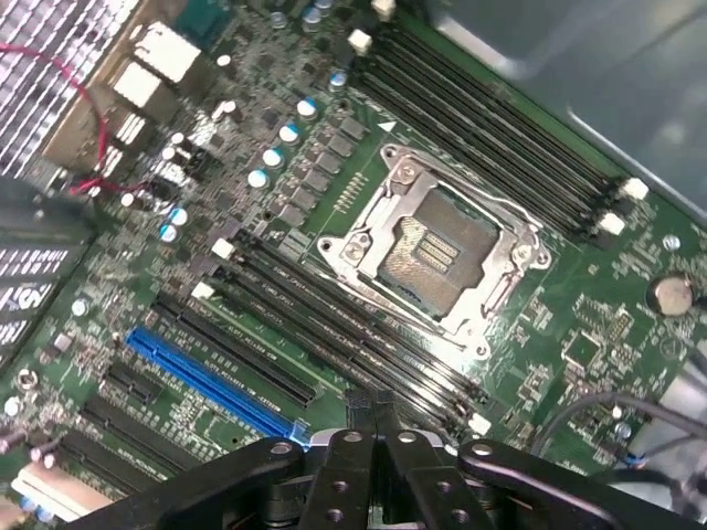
Depth reading at the motherboard located at (597,331), in inches?
The camera sees the motherboard located at (597,331) at a depth of 8.8 inches.
Point (516,463) — depth, in inches?
The distance from the camera to point (516,463) is 3.8 inches.
In this picture, how far from the camera is point (513,83), in inches?
The distance from the camera to point (513,83) is 8.5 inches.
depth of point (20,409)
Give it in inches.
Looking through the camera, point (20,409) is about 8.3 inches away.
I'd like to know the distance between point (182,172) and the motherboard located at (597,331). Give it in inches.
Between point (182,172) and the motherboard located at (597,331), the distance is 8.8 inches.
Point (139,169) — depth, in inches?
Point (139,169) is at a depth of 8.3 inches.
Straight-line distance, point (244,107) to point (139,169), in inches?
The direct distance between point (244,107) and point (139,169) works out to 2.3 inches.
Compute the depth of point (182,172) in camera coordinates. Give it in inches.
In camera coordinates, point (182,172) has a depth of 8.1 inches.
